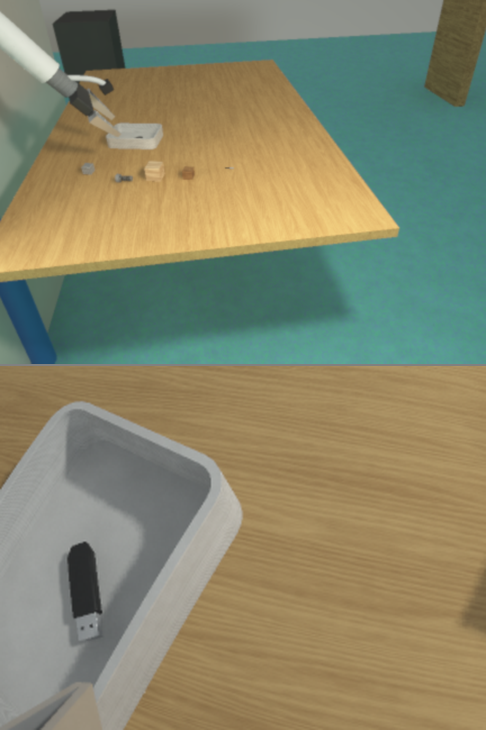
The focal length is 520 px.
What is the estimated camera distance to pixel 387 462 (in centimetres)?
25.0

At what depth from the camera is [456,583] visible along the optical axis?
0.22 metres

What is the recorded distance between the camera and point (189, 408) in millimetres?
293

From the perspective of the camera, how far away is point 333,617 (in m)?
0.23

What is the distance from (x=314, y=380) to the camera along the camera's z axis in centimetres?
27.8

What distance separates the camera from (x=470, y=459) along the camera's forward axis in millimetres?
239
